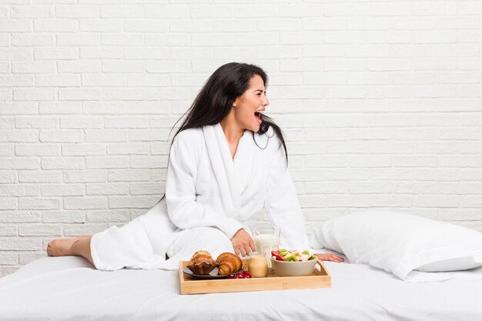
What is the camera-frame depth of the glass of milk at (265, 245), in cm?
216.6
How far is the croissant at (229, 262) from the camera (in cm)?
202.0
